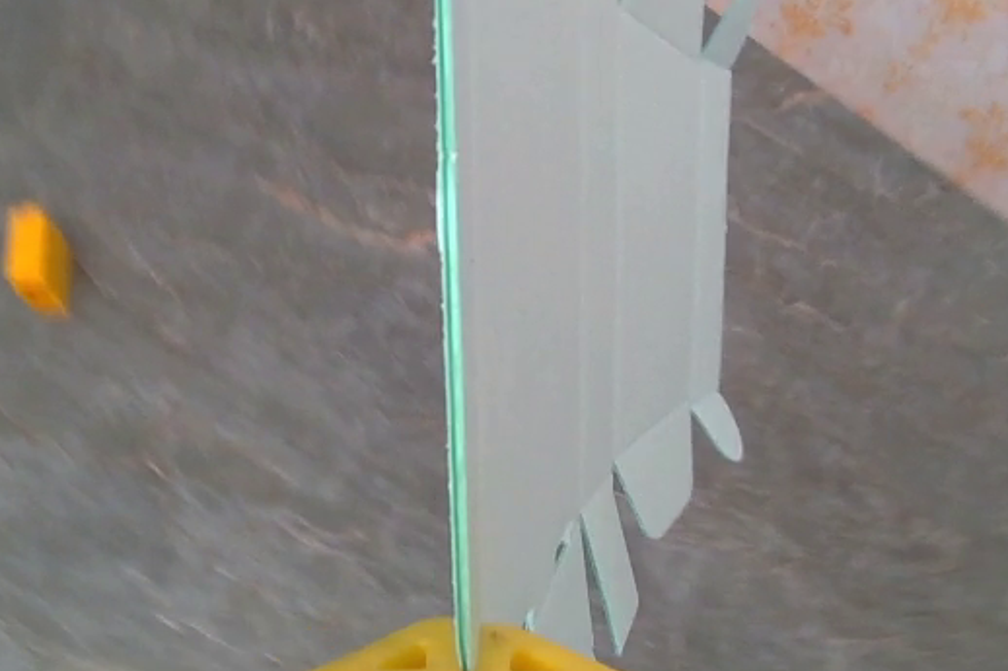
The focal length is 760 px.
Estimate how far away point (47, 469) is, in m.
0.356
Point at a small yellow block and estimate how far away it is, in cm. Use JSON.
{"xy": [36, 255], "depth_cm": 36.2}
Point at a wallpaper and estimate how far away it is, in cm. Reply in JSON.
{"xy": [940, 22], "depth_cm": 43.2}
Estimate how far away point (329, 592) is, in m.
0.349
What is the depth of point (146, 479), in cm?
36.0
